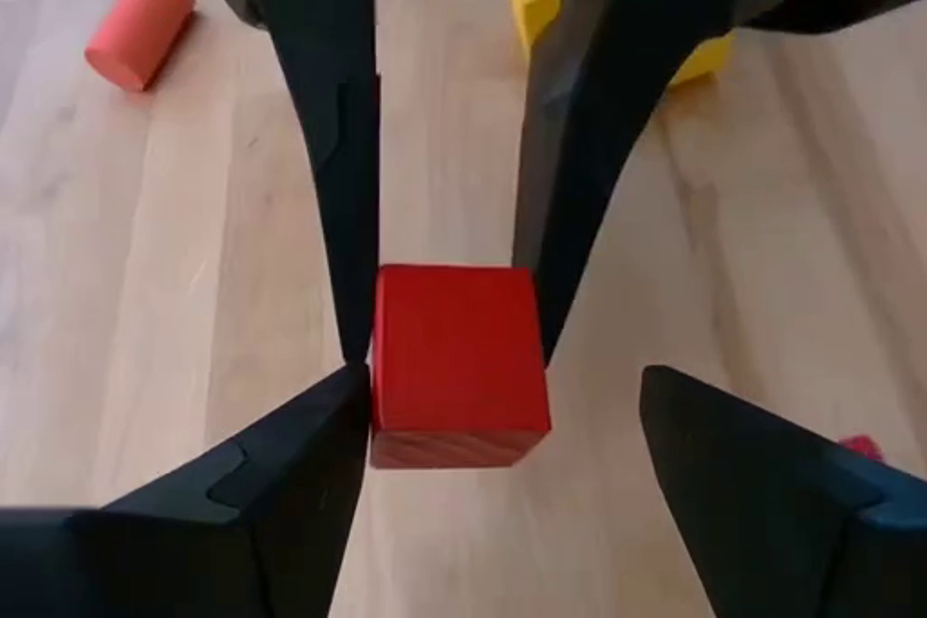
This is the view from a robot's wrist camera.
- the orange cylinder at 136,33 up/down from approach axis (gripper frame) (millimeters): 81 up
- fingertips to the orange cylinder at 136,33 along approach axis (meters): 0.217
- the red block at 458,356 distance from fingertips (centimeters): 1.7
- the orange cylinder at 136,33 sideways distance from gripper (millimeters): 167 left
